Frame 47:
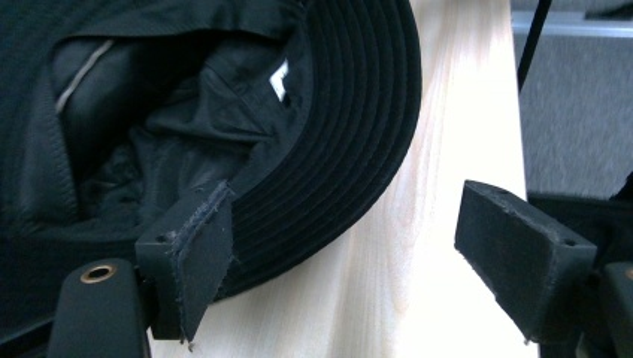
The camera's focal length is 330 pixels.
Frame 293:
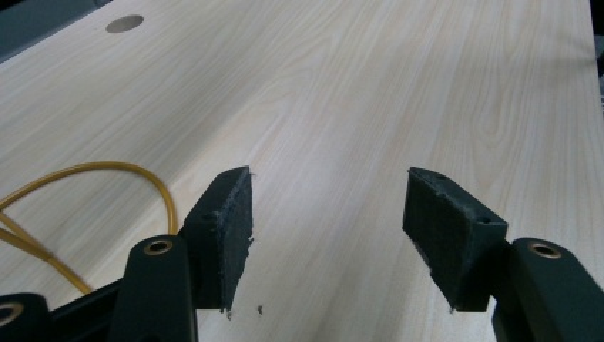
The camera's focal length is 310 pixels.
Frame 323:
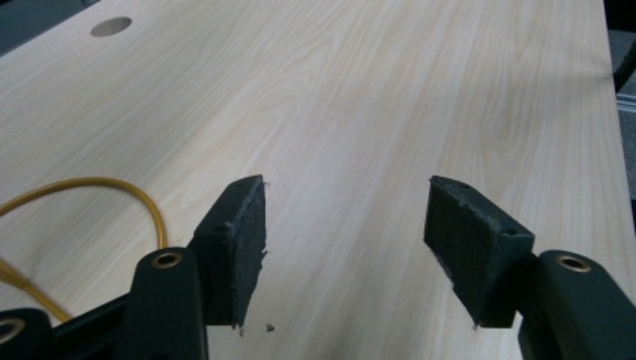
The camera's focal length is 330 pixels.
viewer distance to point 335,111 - 26 centimetres
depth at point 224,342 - 16 centimetres
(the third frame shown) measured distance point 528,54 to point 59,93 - 43 centimetres
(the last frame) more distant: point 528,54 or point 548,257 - Point 528,54
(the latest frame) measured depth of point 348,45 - 31 centimetres
